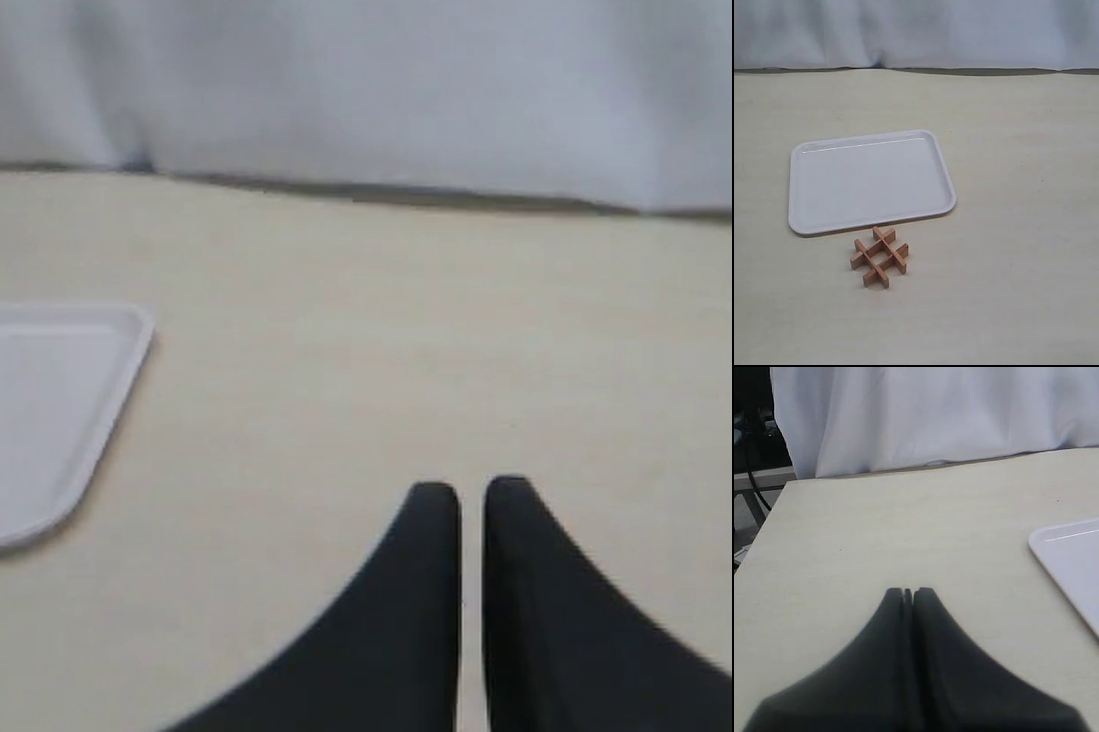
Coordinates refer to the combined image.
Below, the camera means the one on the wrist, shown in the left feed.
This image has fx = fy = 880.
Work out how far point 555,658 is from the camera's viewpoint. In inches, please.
Roughly 2.8 in.
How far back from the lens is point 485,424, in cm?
Roughly 45.8 cm.
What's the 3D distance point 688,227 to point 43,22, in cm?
Roughly 49.1 cm.
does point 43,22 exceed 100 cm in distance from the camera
No.
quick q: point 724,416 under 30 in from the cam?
Yes.
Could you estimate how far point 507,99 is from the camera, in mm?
Roughly 594 mm.
